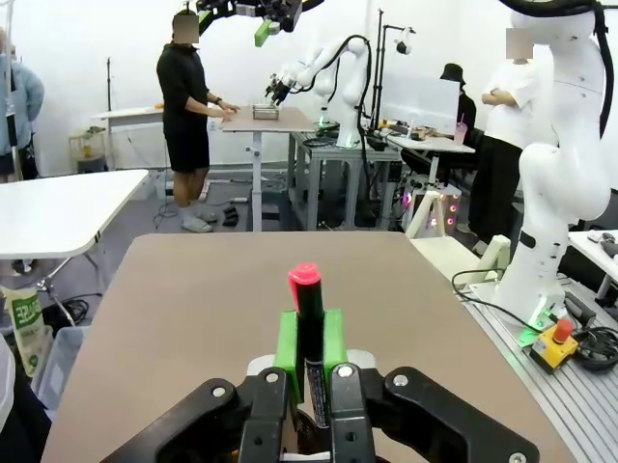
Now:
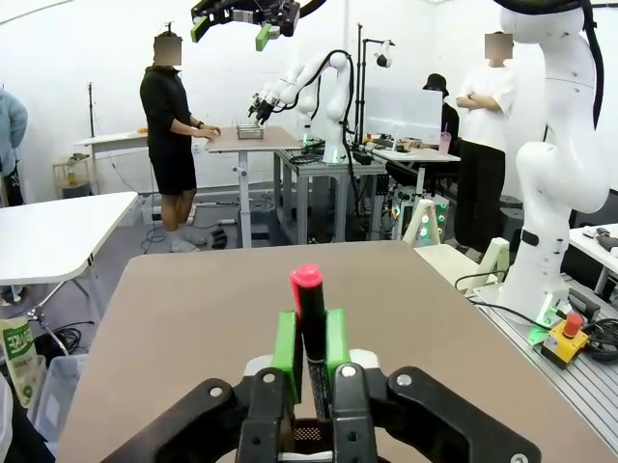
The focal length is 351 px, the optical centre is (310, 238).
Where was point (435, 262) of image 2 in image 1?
[435, 256]
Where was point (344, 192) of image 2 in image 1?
[356, 177]
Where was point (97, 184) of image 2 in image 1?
[112, 157]
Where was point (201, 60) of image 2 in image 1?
[221, 38]
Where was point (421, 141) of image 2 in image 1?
[436, 130]
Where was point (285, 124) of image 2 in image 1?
[301, 106]
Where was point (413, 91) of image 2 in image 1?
[430, 79]
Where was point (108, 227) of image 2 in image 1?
[117, 205]
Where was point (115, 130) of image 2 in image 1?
[132, 105]
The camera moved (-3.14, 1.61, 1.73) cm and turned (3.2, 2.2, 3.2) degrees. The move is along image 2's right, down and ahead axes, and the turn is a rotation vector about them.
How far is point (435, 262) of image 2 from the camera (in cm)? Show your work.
Same point in image 1: (435, 256)
Lens distortion: too large to triangulate
Estimated depth ≈ 117.8 cm
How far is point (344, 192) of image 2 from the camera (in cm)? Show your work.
Same point in image 1: (356, 177)
Lens distortion: small
Corrected for the turn = (356, 177) rotated by (-3.2, -2.2, -3.2) degrees = (339, 195)
Disparity in x = 339 - 344 = -5 px, too small to triangulate
Estimated depth ≈ 241.0 cm
